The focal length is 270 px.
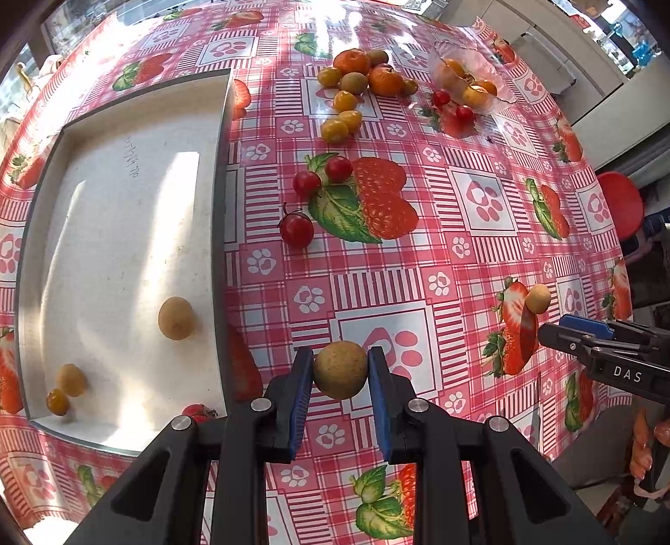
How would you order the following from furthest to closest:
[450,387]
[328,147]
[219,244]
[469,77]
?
[469,77], [328,147], [450,387], [219,244]

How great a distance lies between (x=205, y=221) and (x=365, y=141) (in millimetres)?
151

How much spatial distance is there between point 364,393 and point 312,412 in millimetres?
38

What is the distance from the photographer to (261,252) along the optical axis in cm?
17.7

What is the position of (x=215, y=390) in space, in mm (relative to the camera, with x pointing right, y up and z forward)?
(-78, -75, 146)

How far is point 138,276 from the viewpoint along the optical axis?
15.2 cm

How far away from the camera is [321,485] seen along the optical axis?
0.14m

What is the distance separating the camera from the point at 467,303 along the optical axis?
19.5 cm

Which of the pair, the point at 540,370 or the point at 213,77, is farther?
the point at 540,370

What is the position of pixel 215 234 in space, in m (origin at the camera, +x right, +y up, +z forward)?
(-0.070, 0.023, 0.144)

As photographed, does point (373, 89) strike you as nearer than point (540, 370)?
No

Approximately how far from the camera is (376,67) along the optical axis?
0.23m

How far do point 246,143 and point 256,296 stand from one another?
0.13 meters

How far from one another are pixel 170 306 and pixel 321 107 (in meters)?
0.21

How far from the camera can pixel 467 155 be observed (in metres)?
0.24

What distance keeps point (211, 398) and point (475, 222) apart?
25.4 centimetres

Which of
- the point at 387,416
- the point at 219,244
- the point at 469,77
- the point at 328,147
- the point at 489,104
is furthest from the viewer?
the point at 469,77

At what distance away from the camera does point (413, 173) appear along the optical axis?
0.22 metres

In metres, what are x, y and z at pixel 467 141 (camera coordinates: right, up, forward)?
(0.147, 0.148, 0.246)

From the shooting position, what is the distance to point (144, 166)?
17.0 cm

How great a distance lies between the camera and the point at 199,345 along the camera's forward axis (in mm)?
151

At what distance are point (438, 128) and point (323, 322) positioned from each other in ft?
0.77

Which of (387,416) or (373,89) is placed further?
(373,89)
